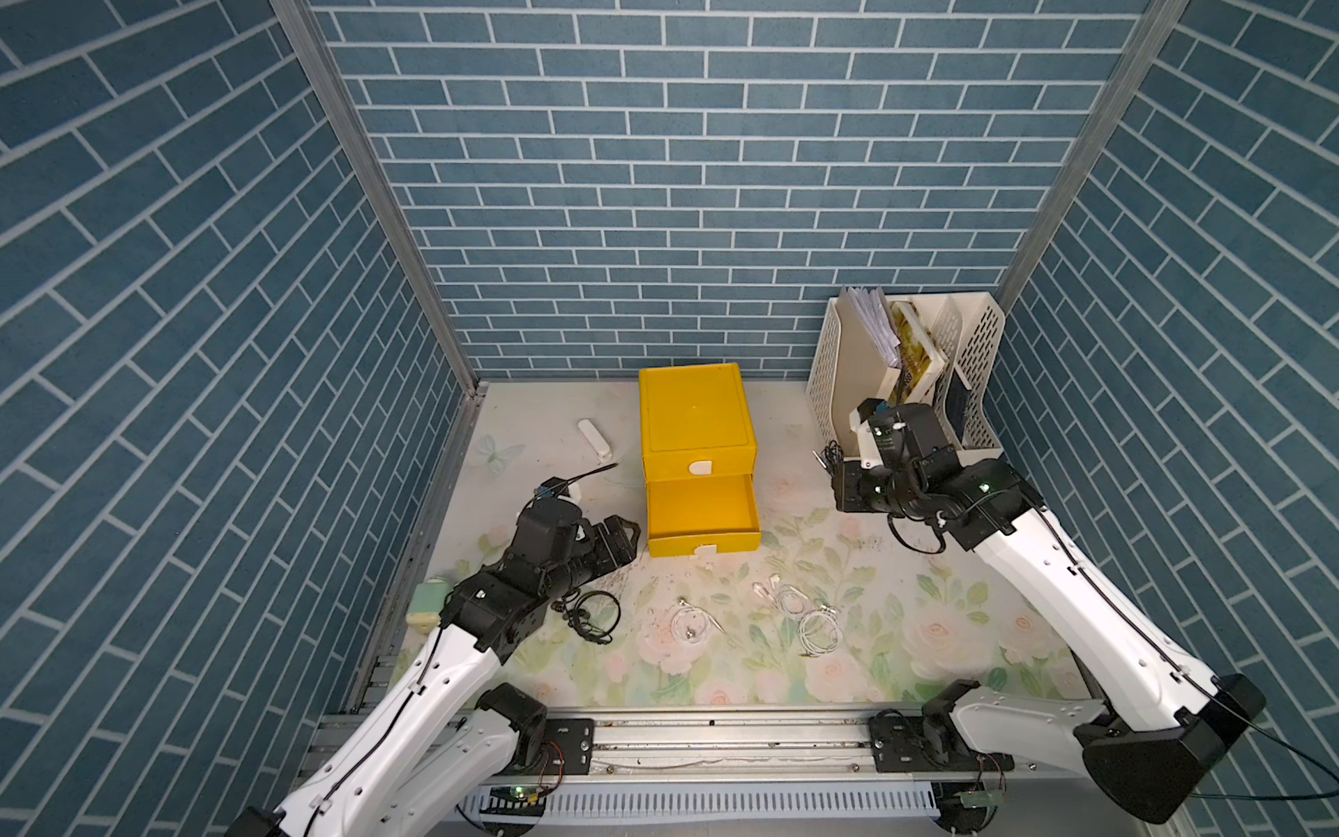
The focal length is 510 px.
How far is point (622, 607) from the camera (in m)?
0.89
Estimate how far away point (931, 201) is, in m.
0.94
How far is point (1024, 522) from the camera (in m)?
0.47
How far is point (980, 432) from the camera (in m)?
1.07
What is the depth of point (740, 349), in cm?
120.3
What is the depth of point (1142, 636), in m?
0.41
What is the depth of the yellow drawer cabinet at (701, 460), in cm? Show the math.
Actual span ≈ 33.2 cm
Opposite edges: (694, 366), (708, 553)
Apparent span = √((708 - 694)² + (553 - 366)²) = 188 px
Depth = focal length × actual span / apparent span = 510 × 33.2 / 188 = 90.1 cm
